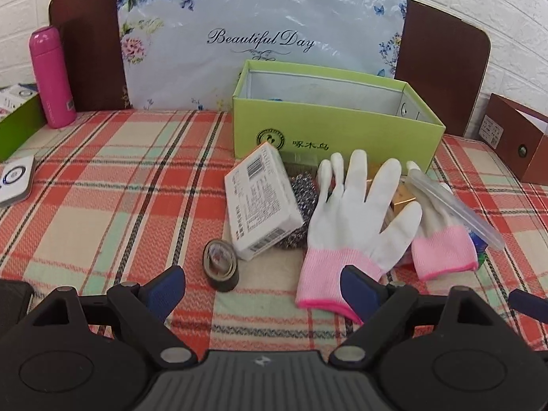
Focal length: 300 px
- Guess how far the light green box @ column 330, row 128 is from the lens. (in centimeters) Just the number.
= 34.0
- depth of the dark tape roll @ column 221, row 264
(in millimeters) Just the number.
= 244
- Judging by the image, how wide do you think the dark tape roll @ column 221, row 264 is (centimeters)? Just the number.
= 3.0
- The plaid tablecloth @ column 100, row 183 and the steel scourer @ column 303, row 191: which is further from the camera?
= plaid tablecloth
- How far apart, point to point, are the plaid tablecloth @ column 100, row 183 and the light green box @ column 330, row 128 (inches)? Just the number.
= 11.5
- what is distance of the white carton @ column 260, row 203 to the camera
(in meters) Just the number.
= 0.268
